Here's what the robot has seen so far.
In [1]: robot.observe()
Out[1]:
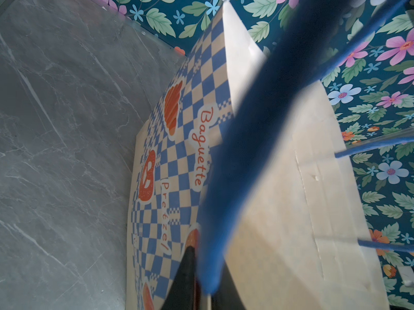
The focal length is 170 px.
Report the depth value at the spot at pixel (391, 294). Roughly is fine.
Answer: 64cm
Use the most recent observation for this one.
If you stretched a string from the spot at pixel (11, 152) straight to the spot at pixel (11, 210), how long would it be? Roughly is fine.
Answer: 8cm
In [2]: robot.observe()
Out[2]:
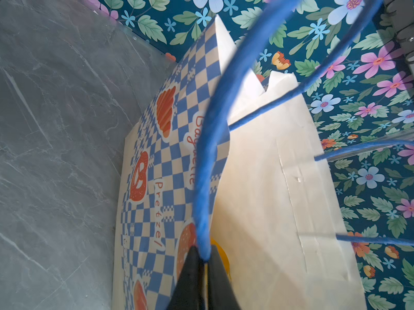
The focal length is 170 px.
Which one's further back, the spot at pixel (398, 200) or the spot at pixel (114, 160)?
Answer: the spot at pixel (398, 200)
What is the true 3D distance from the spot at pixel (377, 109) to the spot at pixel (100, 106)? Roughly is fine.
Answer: 86cm
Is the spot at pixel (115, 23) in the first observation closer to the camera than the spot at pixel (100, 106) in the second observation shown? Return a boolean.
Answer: false
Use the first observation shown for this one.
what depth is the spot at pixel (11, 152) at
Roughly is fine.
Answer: 25cm
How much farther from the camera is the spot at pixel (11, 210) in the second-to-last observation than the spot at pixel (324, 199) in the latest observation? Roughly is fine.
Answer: 5cm
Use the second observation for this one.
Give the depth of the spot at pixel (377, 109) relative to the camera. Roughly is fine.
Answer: 61cm
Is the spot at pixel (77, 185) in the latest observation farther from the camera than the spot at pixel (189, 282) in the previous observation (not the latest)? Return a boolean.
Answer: true
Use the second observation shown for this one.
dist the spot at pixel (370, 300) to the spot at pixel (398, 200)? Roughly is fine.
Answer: 38cm
